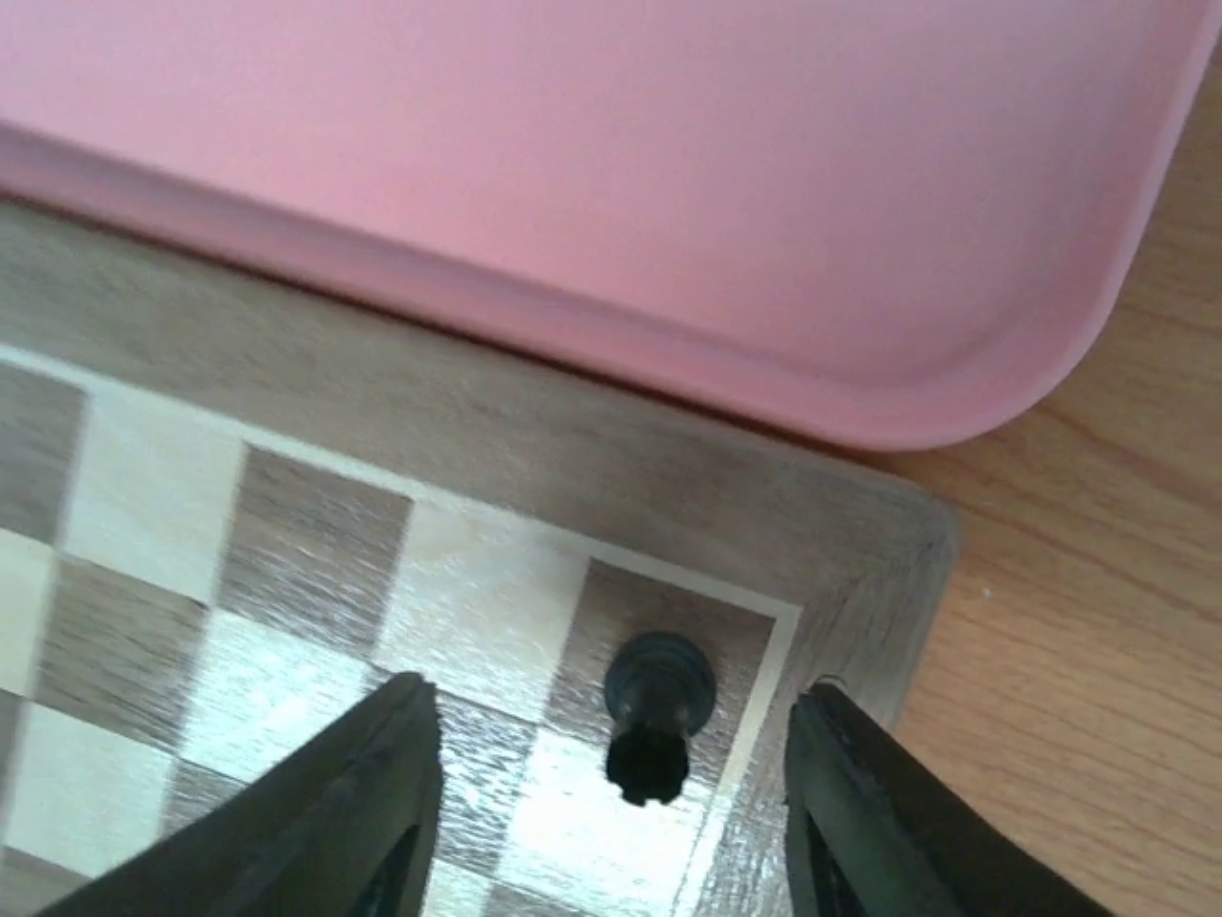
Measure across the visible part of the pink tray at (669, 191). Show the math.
Real size ≈ 17.2 cm
Edges: (121, 225), (1144, 225)
Size in pixels = 1144 - 121 = 1023 px
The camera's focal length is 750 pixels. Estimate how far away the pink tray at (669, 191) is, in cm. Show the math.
Depth = focal length · real size / size in pixels = 750 · 17.2 / 1023 = 12.6 cm
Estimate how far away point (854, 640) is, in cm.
11.6
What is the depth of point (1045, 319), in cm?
12.3
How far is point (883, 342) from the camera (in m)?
0.130
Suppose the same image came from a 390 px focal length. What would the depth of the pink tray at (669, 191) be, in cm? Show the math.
Depth = focal length · real size / size in pixels = 390 · 17.2 / 1023 = 6.6 cm
